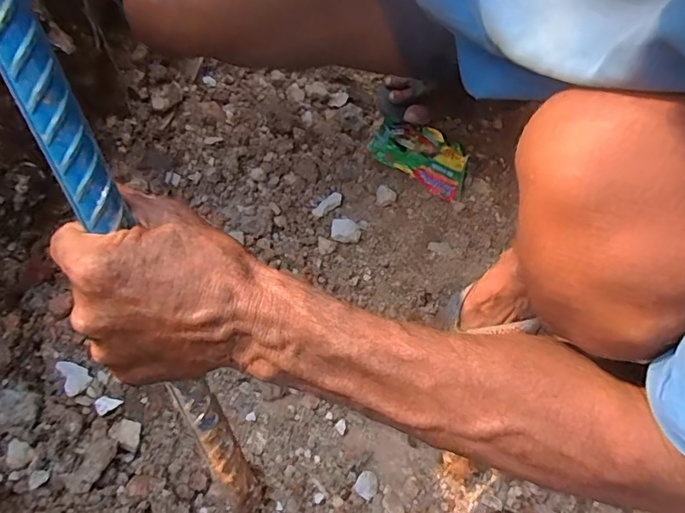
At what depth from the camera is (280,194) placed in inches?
27.77

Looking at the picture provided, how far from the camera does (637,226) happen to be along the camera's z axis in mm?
186

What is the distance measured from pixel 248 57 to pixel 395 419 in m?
0.354

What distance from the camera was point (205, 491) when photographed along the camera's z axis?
0.532 m

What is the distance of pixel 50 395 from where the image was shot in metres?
0.562

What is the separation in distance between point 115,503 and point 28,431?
12.0 centimetres

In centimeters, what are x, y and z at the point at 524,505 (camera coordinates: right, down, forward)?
(18.4, 25.2, 50.9)

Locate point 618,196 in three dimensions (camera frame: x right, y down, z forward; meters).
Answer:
(0.102, -0.022, 0.186)

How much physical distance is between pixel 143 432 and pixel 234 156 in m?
0.372

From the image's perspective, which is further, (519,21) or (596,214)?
(519,21)

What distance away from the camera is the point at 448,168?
2.325 feet

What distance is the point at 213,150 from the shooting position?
0.704 metres

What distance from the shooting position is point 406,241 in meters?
0.675

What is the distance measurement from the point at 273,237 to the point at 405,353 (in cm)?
45.2

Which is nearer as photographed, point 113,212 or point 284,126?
point 113,212

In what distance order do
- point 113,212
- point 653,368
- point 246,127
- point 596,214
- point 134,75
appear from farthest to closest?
1. point 246,127
2. point 134,75
3. point 113,212
4. point 653,368
5. point 596,214

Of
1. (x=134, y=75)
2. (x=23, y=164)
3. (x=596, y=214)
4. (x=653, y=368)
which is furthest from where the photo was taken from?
(x=134, y=75)

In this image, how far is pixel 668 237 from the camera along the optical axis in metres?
0.183

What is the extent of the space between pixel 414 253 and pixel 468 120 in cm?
22.5

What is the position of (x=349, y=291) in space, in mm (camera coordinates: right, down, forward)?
(9, 46, 659)

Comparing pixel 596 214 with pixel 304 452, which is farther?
pixel 304 452

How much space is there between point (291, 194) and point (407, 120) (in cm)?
20.5

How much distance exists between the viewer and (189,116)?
0.706m
